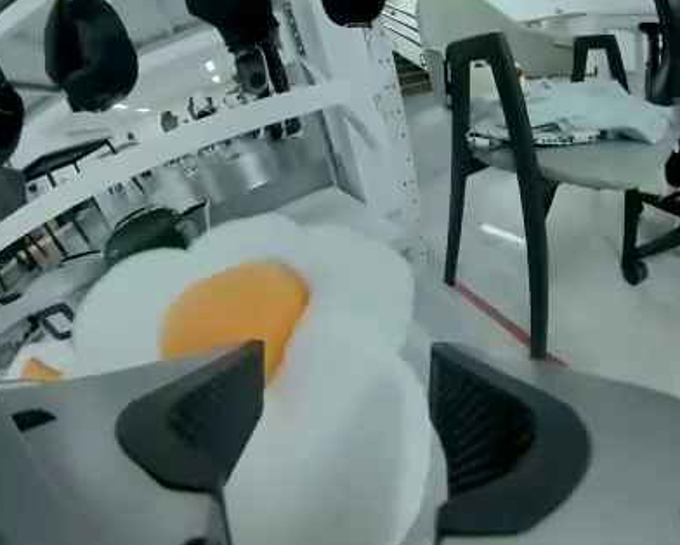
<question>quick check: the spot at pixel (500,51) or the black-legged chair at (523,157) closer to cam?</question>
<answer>The spot at pixel (500,51)</answer>
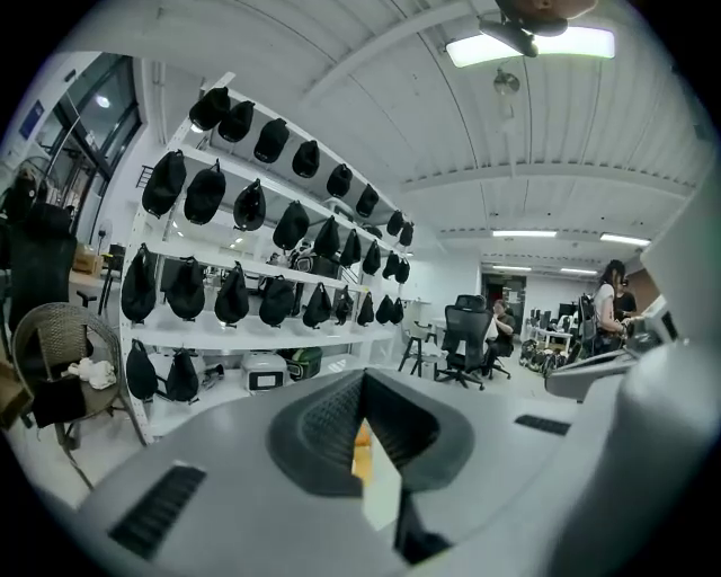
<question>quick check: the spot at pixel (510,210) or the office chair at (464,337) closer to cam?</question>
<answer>The office chair at (464,337)</answer>
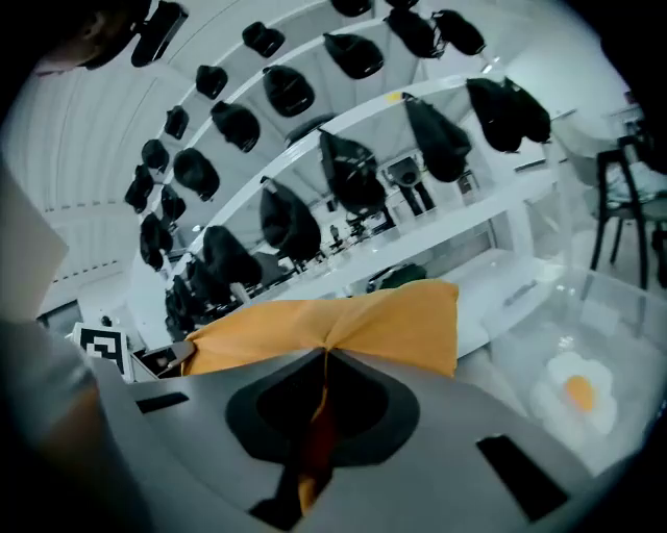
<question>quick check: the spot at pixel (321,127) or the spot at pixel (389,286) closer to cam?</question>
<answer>The spot at pixel (321,127)</answer>
